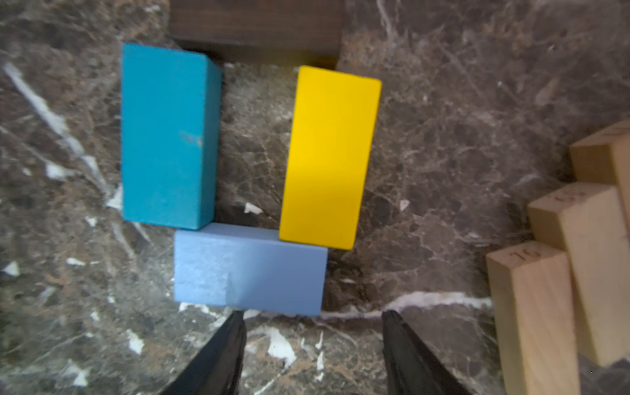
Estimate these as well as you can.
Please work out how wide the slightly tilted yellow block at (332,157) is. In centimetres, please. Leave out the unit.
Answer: 3.0
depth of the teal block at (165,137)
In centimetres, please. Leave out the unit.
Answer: 8.1
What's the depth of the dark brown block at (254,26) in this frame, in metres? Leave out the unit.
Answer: 0.077
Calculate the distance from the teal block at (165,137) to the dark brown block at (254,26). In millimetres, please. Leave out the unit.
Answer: 48
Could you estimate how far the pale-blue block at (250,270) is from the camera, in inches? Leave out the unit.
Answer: 3.5
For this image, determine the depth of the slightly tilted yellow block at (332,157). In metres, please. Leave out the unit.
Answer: 0.082
